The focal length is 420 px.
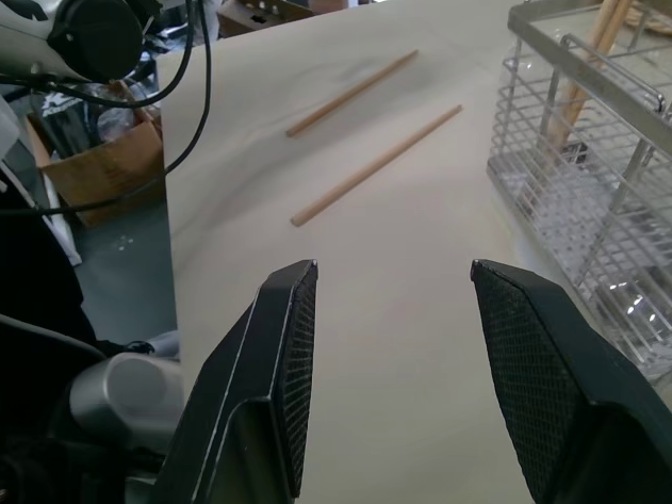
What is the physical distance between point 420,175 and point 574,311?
12.56 inches

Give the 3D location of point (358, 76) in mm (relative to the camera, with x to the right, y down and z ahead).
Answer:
(27, -215, 512)

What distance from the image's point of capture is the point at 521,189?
0.330 m

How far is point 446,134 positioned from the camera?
414mm

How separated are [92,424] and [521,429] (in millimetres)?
420

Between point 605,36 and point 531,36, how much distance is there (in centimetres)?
6.8

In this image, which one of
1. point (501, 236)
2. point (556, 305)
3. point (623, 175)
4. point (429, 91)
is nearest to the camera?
point (556, 305)

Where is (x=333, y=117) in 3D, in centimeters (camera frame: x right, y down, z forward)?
(-0.2, -14.6, 45.6)

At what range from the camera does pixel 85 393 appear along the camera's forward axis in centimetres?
38.4

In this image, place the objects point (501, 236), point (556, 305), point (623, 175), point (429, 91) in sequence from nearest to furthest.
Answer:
1. point (556, 305)
2. point (623, 175)
3. point (501, 236)
4. point (429, 91)

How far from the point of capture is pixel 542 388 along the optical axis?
0.066 meters

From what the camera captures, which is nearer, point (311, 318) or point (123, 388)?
point (311, 318)

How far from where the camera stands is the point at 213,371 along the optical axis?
0.063 m

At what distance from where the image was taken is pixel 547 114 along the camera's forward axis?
0.854 ft

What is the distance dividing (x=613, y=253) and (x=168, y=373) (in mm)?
421

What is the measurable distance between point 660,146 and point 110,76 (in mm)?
337

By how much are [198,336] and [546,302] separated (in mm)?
264

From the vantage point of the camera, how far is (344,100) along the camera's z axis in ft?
1.563

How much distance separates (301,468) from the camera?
0.240 ft

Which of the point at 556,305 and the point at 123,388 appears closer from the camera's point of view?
the point at 556,305

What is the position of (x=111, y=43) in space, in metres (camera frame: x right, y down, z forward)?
(-0.160, -0.149, 0.294)

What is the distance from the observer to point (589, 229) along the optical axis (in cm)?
27.6
